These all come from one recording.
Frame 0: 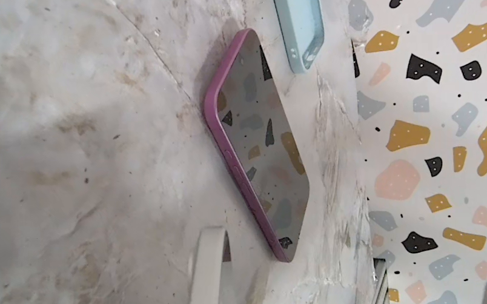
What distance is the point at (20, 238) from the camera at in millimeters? 120 millimeters
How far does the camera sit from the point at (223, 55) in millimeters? 235 millimeters
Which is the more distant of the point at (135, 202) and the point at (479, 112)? The point at (479, 112)
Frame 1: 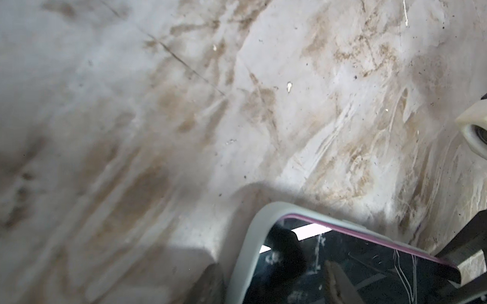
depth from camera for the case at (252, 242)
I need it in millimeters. 100 millimeters
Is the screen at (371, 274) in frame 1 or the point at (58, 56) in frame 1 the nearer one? The point at (58, 56) in frame 1
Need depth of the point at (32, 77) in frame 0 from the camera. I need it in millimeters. 127 millimeters
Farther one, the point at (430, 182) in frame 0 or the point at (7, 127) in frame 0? The point at (430, 182) in frame 0
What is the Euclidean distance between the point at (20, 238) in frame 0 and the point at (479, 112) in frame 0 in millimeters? 561 millimeters
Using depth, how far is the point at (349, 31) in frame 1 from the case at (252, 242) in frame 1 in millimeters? 110 millimeters
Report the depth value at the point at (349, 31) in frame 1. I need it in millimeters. 128 millimeters
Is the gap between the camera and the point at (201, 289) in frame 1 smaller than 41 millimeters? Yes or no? No
